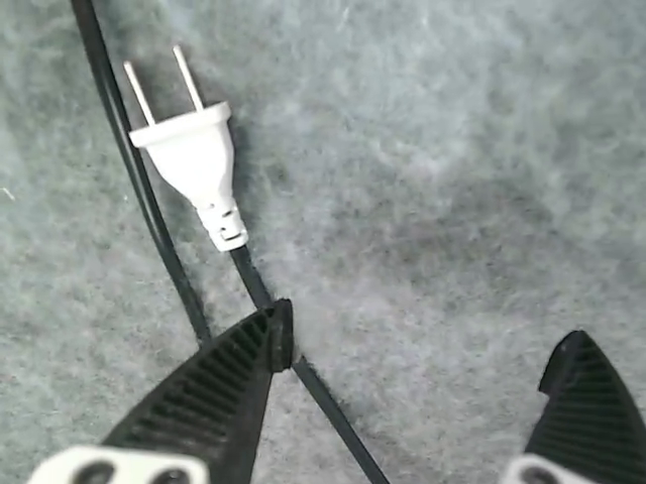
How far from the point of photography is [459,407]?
16.3cm

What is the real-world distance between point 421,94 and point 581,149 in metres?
0.046

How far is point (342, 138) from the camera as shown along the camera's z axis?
0.397 ft

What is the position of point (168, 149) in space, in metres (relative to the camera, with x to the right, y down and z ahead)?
(-0.041, -0.023, 0.112)

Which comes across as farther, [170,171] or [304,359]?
[304,359]

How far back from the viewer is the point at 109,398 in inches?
6.41

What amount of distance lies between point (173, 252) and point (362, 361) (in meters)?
0.071

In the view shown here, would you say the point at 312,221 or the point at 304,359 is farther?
the point at 304,359

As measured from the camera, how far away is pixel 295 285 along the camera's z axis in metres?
0.141

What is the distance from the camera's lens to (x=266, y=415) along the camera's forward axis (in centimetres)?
16.6

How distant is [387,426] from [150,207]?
11.2 centimetres

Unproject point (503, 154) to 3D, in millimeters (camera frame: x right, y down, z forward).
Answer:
(46, -24, 123)

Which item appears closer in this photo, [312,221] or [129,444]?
[129,444]

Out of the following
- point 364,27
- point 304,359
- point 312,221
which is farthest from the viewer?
point 304,359

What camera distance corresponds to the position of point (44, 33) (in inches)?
4.36

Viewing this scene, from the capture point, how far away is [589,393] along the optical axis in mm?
94

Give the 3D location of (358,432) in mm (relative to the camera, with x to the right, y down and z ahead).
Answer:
(10, 70, 169)

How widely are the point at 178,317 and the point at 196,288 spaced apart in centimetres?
1.3

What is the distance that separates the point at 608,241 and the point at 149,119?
13.1 centimetres

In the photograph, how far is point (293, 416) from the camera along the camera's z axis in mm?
166

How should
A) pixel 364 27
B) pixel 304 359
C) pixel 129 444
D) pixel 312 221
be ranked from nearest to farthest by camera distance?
pixel 129 444 → pixel 364 27 → pixel 312 221 → pixel 304 359

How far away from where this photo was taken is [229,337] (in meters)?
0.107

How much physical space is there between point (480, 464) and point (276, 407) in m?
0.082
